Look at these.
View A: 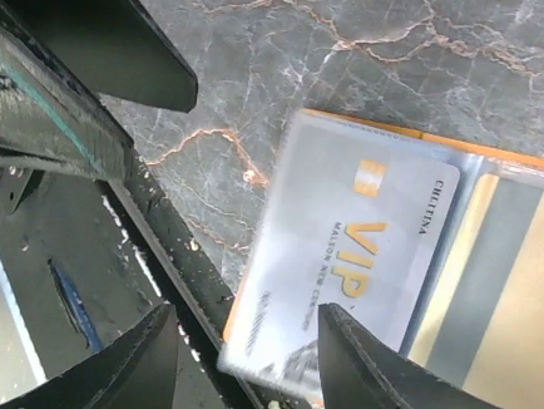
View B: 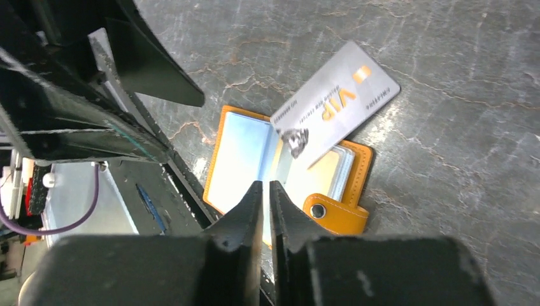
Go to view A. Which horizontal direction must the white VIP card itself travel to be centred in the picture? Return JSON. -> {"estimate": "left"}
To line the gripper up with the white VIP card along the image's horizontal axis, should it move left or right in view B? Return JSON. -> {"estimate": "right"}
